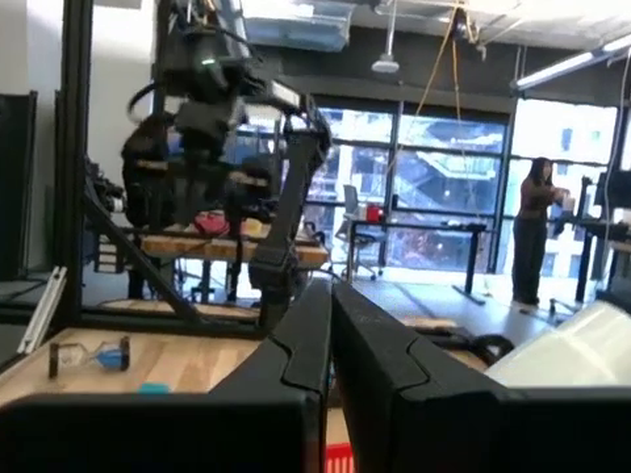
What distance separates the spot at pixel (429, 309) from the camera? 3.6 metres
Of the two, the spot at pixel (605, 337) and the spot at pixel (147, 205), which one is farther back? The spot at pixel (147, 205)
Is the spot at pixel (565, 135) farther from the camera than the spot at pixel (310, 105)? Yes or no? Yes
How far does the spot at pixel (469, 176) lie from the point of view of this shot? 4.6 metres
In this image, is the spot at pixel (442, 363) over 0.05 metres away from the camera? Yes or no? Yes
